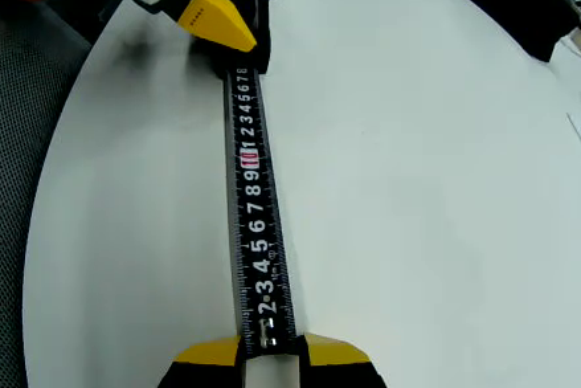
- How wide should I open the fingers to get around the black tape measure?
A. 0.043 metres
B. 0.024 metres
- B
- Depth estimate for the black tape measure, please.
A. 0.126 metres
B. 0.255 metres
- A
